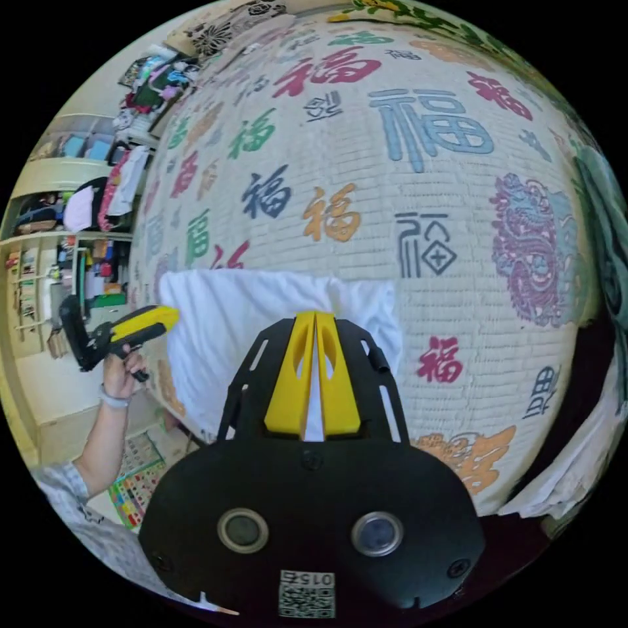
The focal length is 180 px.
Of the spot at (274, 265) and the spot at (449, 219), which one is farther from the camera? Format: JSON
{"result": "spot at (274, 265)"}
Of the spot at (225, 168) and the spot at (415, 312), which one is farther from the camera? Format: JSON
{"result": "spot at (225, 168)"}
Of the spot at (306, 257) and the spot at (257, 459), which one is farther from the camera? Format: JSON
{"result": "spot at (306, 257)"}
In the actual world, the spot at (306, 257) is how far from the spot at (257, 459)? [millimeters] Format: JSON
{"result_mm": 160}
